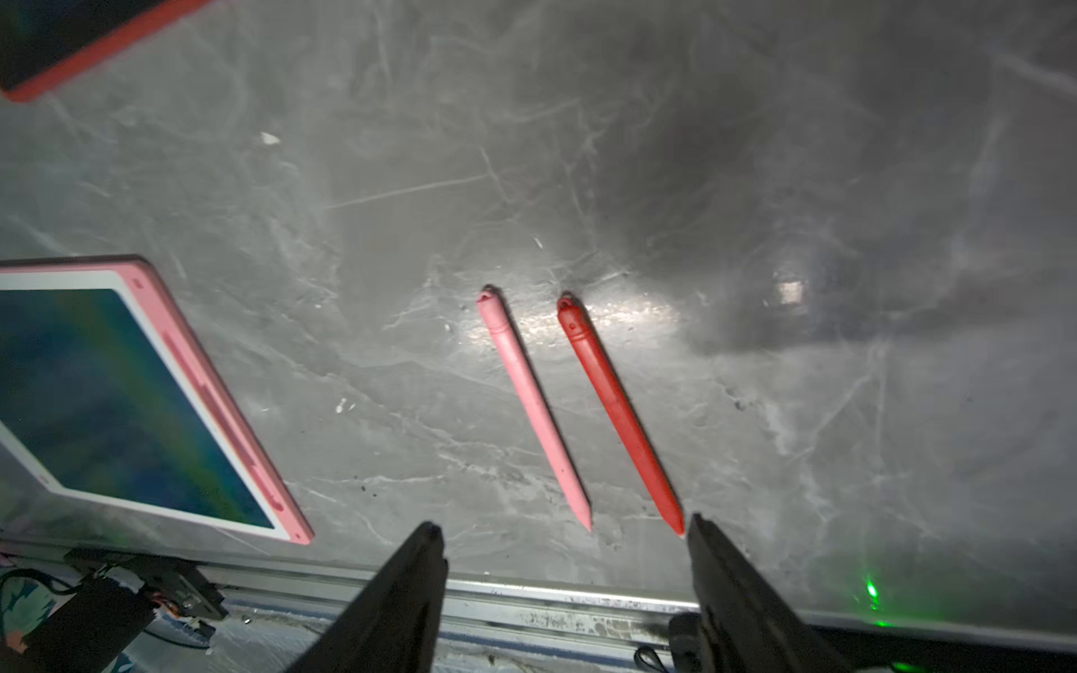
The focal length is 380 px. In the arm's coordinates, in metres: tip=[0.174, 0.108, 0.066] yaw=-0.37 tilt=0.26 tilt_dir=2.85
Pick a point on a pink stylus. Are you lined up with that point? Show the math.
Pink stylus: pixel (533, 402)
Spot straight below the gripper: (587, 392)
Error right in the image ≈ -0.022 m
Error up in the image ≈ -0.006 m
Image right, in the arm's axes = (cos(yaw), sin(yaw)) = (cos(-0.37), sin(-0.37)) = (0.932, -0.362)
Image up, in the arm's axes = (-sin(yaw), cos(yaw)) = (0.362, 0.932)
Move = error right · image right + error up · image up = -0.022 · (0.932, -0.362) + (-0.006) · (0.362, 0.932) = (-0.023, 0.002) m
Goal = tip + move = (0.174, 0.108) + (-0.023, 0.002) = (0.151, 0.110) m
Distance to move = √((-0.023)² + 0.002²) = 0.023 m
Lined up (within 0.02 m)? 0.023 ≥ 0.02, so no
